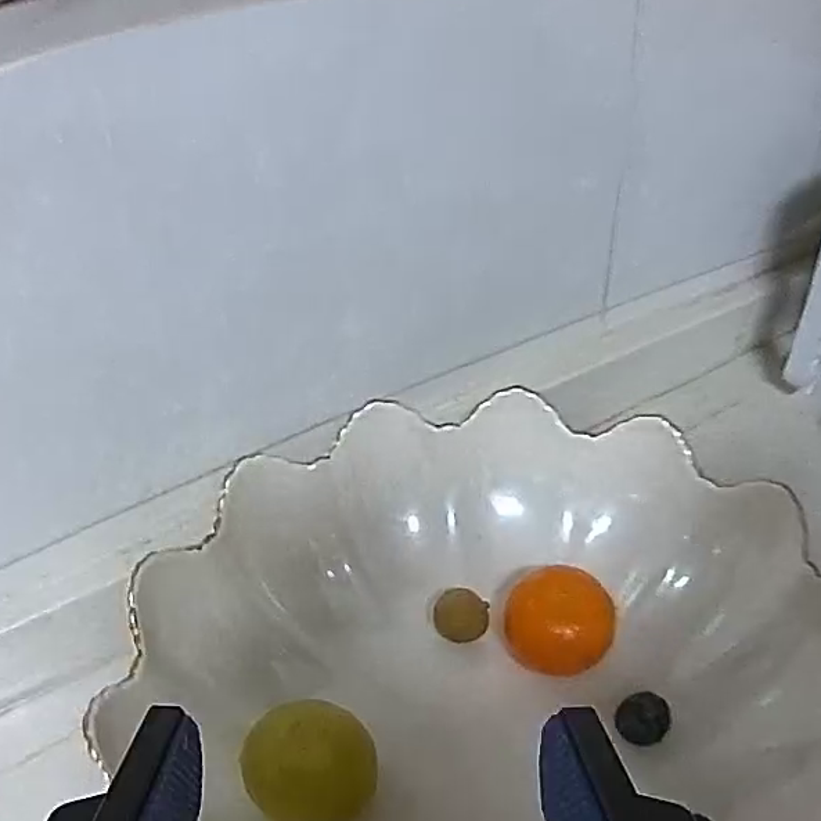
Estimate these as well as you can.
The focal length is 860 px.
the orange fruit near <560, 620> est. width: 44 mm.
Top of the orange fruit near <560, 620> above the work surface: 44 mm.
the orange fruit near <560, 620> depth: 320 mm.
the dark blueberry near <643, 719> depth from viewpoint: 306 mm.
